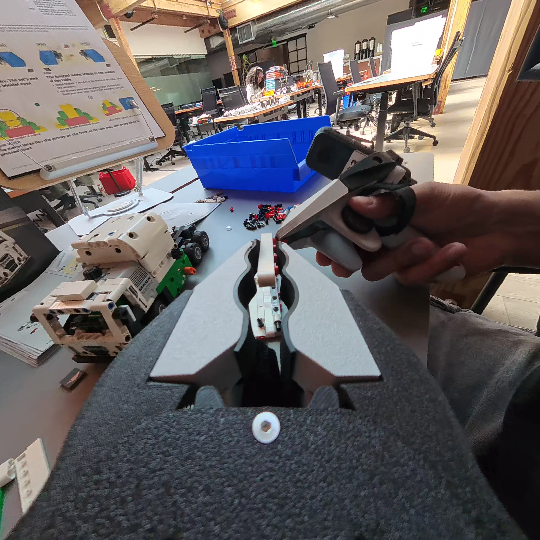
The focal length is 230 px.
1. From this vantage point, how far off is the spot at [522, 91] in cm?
48.8
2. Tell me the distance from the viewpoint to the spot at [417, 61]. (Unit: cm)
282.6
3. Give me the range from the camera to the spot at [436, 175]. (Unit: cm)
217.0
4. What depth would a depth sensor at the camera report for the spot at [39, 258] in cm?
36.6
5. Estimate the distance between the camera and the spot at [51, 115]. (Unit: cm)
40.3
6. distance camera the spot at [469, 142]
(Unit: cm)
63.6
